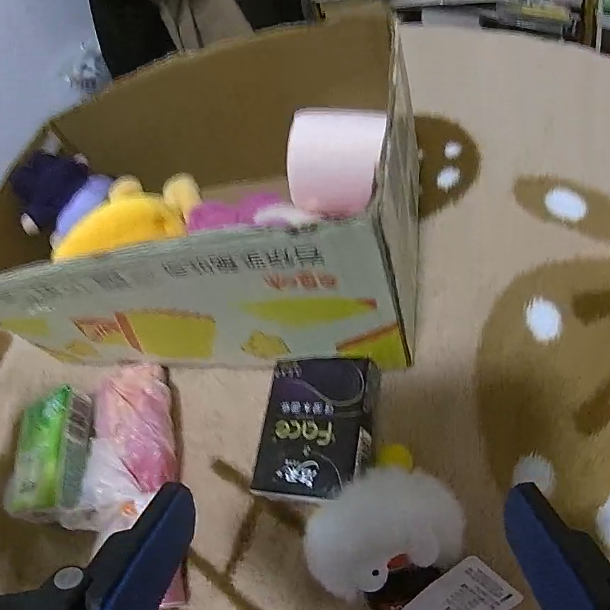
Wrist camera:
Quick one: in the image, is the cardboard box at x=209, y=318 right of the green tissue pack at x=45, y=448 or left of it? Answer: Right.
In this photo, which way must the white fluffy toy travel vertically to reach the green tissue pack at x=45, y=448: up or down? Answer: Up.
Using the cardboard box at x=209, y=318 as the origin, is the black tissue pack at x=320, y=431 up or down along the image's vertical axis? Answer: Down.
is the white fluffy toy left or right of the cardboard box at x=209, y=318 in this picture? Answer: Right.
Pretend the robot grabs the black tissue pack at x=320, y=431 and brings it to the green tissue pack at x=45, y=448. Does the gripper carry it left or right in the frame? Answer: Left.
